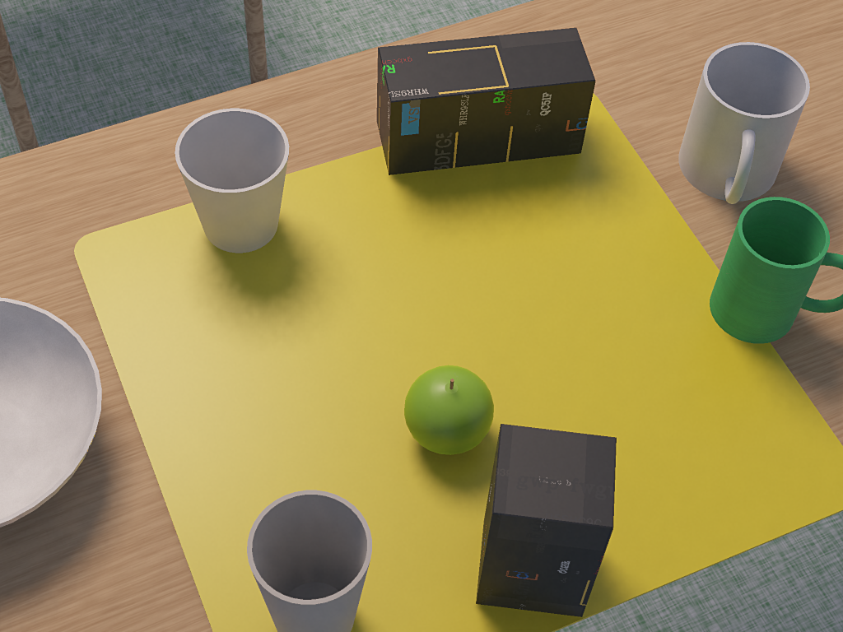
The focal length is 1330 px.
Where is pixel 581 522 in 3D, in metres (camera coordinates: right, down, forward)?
(0.095, 0.122, 0.786)

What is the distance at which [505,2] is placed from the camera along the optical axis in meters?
2.350

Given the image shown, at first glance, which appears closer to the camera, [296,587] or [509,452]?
[509,452]

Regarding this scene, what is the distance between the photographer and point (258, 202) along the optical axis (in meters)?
1.006

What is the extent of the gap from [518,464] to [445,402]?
126 mm

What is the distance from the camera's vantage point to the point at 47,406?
969 millimetres

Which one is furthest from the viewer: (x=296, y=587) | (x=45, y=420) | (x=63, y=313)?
(x=63, y=313)

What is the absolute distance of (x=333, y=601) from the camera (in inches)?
30.76

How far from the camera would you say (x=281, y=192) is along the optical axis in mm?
1031

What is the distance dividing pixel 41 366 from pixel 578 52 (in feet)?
1.613

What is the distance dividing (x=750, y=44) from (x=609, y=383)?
0.310 meters

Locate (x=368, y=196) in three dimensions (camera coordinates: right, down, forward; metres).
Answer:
(-0.044, -0.099, 1.102)

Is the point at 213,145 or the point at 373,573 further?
the point at 213,145

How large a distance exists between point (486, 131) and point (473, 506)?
1.067 feet

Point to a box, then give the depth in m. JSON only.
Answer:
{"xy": [482, 99], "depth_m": 1.061}

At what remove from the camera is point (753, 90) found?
1121 millimetres

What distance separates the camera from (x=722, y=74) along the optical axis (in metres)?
1.105

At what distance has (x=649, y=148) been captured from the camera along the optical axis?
114.9 cm
